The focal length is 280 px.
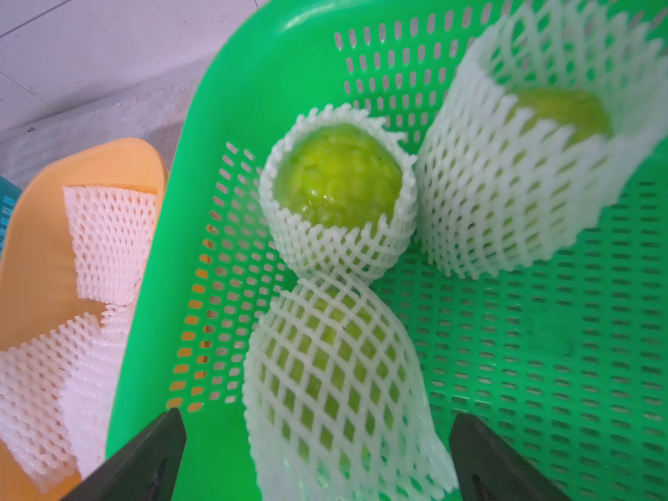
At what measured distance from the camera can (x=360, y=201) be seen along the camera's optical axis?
123 mm

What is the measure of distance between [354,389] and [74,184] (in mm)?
275

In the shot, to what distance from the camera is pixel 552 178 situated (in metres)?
0.107

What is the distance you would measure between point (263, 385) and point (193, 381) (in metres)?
0.048

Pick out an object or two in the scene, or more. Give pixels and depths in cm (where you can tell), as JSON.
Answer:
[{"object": "green perforated plastic basket", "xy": [577, 346], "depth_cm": 16.0}, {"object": "white foam mesh net", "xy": [334, 373]}]

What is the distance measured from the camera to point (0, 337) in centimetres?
19.3

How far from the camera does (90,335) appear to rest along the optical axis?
0.219 metres

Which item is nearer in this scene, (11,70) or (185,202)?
(185,202)

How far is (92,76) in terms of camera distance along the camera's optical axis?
0.327m

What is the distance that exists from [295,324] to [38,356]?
239 millimetres

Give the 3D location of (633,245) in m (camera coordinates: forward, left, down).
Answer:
(0.164, -0.162, -0.002)

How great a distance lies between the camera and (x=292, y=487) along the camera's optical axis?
0.312 ft

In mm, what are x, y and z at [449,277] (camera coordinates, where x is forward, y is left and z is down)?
(186, -73, 17)

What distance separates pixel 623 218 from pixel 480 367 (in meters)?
0.111

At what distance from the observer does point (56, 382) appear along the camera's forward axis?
202 millimetres

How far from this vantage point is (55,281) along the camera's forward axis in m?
0.230

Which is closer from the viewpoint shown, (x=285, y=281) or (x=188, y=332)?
(x=188, y=332)

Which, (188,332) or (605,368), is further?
(605,368)
